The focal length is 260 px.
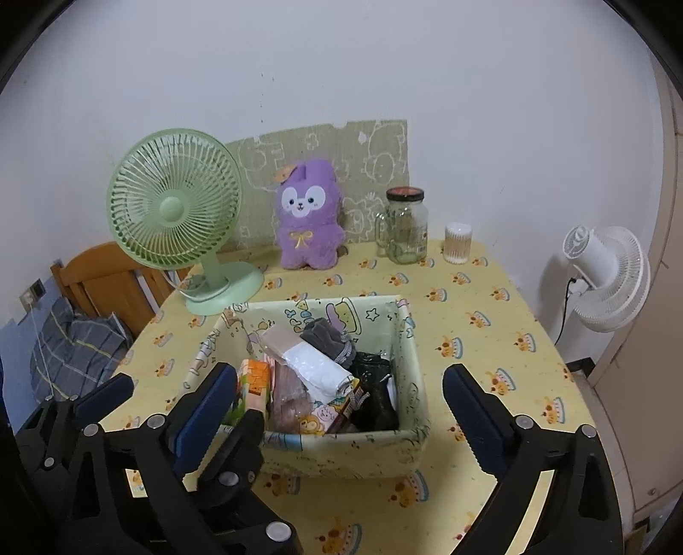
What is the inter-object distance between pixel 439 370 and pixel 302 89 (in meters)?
0.561

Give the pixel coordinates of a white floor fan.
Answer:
(605, 278)

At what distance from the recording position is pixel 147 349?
37.0 centimetres

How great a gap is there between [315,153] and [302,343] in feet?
1.413

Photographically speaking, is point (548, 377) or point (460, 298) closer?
point (548, 377)

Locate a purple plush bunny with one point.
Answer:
(307,215)

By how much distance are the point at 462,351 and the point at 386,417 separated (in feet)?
0.507

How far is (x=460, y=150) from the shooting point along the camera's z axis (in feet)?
1.539

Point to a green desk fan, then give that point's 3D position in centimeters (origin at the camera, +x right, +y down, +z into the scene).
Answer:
(175, 209), at (-22.1, -11.1, 29.2)

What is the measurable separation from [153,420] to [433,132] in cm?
60.4

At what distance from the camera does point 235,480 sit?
0.210 feet

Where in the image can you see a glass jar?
[406,226]

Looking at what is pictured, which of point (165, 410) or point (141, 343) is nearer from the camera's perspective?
point (165, 410)

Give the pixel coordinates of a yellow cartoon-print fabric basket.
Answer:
(401, 337)

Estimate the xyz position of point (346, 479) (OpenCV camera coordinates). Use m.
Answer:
(0.007, 0.173, 0.199)

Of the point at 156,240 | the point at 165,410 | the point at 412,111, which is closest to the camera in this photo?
the point at 165,410

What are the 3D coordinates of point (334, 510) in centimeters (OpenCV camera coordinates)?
(-0.5, 19.3, 17.3)

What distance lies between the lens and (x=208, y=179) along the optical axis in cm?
31.1

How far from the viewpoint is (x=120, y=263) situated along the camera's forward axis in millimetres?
638

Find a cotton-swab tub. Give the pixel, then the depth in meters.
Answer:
(458, 243), 0.470 meters

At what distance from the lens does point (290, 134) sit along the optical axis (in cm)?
47.8

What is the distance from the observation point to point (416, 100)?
1.376 feet

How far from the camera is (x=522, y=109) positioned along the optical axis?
383 millimetres
